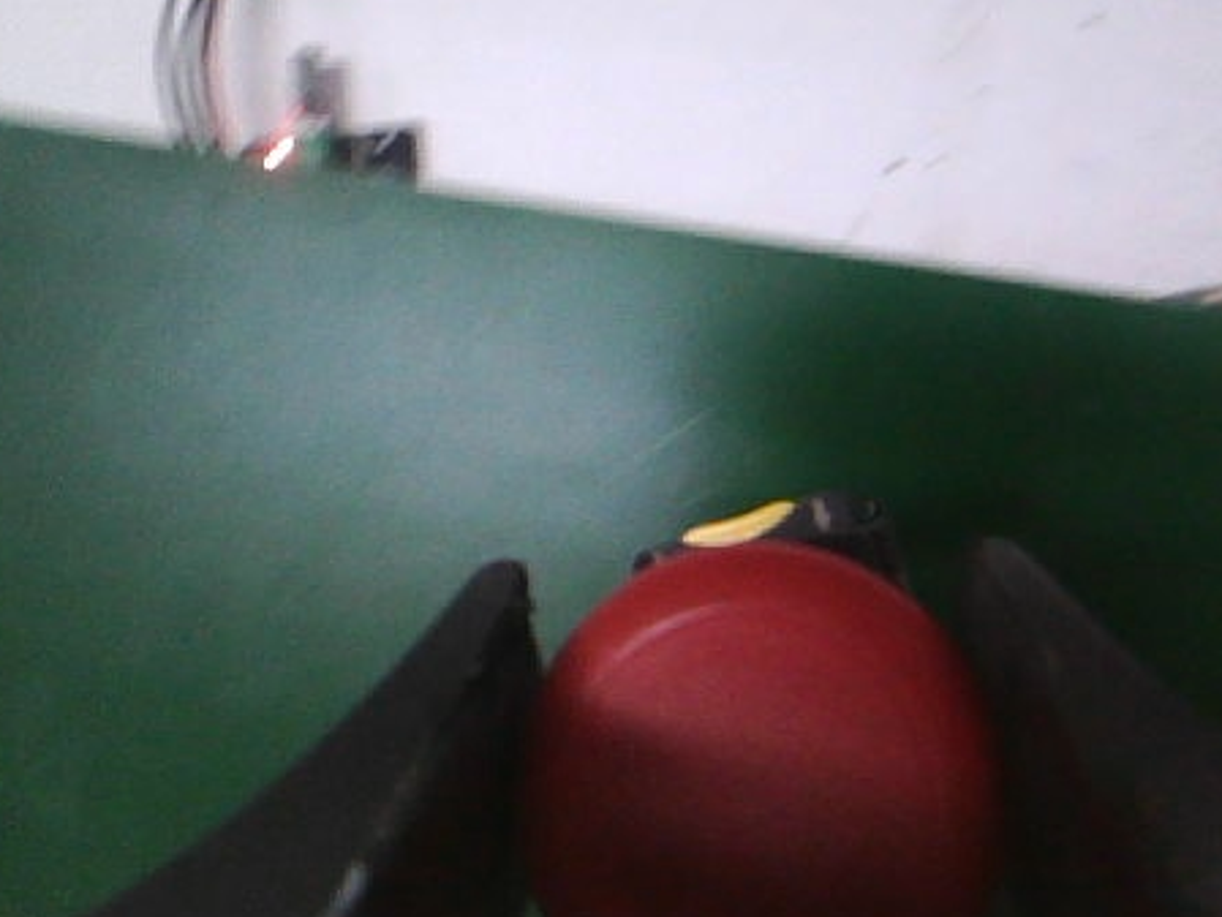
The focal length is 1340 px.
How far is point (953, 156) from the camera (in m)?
0.221
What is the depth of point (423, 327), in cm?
20.8
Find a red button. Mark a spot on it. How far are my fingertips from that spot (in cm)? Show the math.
Where the fingertips would meet: at (769, 659), depth ≈ 11.7 cm
Red button: at (763, 787), depth ≈ 9.3 cm
Ahead = object depth − fingertip depth = 9.3 − 11.7 = -2.4 cm
Right of the fingertips ≈ -0.1 cm
Down from the fingertips ≈ 0.2 cm
Straight-line distance = √(ahead² + right² + down²) = √((-2.4)² + (-0.1)² + 0.2²) = 2.4 cm
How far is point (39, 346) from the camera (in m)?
0.211
